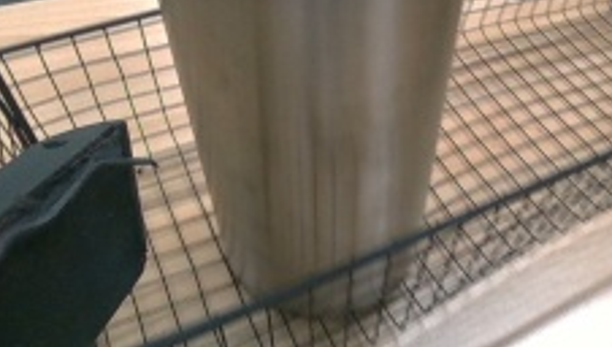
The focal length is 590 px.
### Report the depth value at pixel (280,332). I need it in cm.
It's 24.1 cm away.

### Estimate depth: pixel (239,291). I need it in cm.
Around 25.2 cm.

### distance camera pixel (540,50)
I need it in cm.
Close to 34.3 cm.

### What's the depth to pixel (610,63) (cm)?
Close to 33.4 cm.

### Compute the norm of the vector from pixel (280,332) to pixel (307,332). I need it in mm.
The distance is about 11 mm.

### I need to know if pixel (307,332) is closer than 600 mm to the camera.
yep

